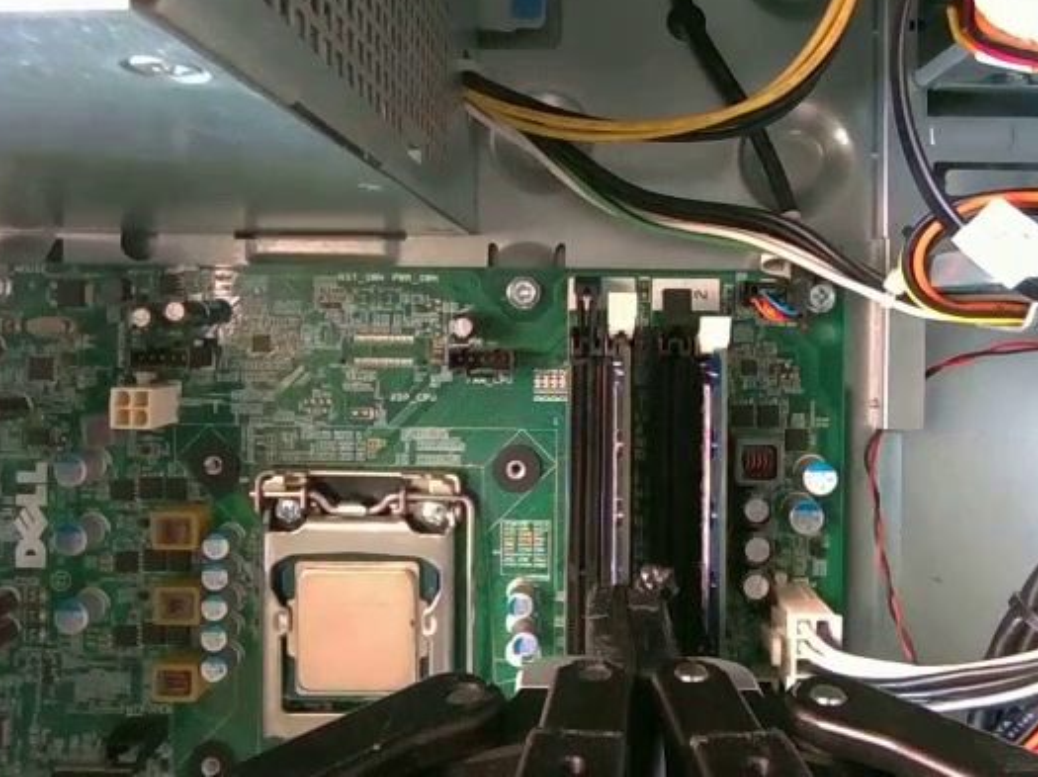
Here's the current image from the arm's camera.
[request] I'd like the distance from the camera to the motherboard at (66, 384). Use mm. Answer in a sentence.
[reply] The motherboard at (66, 384) appears at a camera distance of 194 millimetres.
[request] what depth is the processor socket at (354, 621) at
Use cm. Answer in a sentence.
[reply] The processor socket at (354, 621) is at a depth of 18.7 centimetres.
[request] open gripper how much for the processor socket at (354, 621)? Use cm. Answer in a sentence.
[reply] The processor socket at (354, 621) is roughly 3.0 centimetres across.
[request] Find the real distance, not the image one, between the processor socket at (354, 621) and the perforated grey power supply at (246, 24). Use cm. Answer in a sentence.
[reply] The processor socket at (354, 621) and the perforated grey power supply at (246, 24) sit about 15.7 centimetres from each other.
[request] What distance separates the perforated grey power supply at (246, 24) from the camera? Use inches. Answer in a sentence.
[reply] From the viewpoint of this photo, the perforated grey power supply at (246, 24) is 2.6 inches away.
